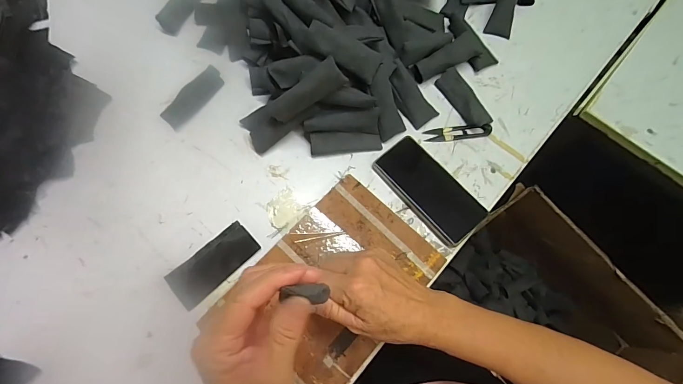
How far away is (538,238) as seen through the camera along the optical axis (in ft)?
2.80

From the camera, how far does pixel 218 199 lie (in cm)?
47.8

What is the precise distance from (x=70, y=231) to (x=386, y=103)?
462mm

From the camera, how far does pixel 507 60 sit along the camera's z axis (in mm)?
561

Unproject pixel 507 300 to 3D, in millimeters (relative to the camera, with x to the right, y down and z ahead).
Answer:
(421, 275, 870)

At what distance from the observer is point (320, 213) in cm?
46.5

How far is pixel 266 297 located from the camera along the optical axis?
20.2 cm

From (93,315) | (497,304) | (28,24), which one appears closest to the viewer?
(93,315)

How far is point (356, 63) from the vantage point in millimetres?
446

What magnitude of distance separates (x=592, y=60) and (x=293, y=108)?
0.50 m

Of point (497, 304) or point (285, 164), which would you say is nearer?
point (285, 164)

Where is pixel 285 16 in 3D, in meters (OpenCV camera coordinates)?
(-0.077, -0.243, 0.475)

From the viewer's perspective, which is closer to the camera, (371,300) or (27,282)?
(371,300)

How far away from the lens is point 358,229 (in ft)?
1.49

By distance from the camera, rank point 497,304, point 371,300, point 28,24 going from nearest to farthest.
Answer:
point 371,300
point 28,24
point 497,304

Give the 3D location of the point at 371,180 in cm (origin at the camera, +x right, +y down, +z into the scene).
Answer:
(4.4, -1.6, 49.2)

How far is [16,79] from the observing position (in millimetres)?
490

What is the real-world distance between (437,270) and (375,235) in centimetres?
9.0

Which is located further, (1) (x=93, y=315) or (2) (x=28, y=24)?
(2) (x=28, y=24)

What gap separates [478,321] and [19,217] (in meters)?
0.57

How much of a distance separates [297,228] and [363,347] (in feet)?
0.55

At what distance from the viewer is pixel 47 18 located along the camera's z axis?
579mm

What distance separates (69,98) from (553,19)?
31.06 inches
